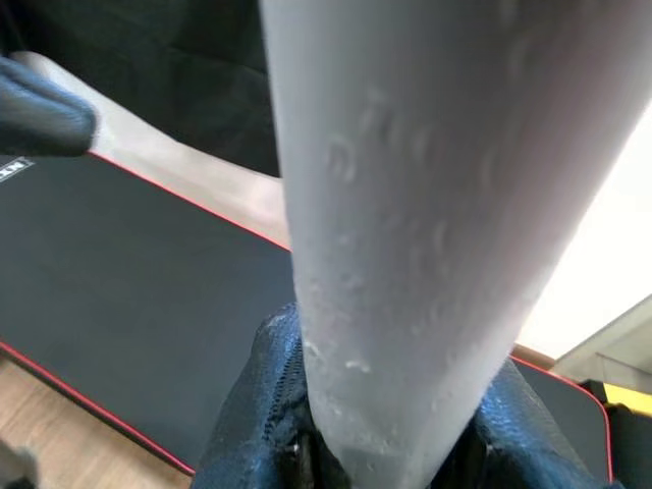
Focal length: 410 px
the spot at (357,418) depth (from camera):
6.2 cm
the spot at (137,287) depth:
45.5 cm
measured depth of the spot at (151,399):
39.1 cm
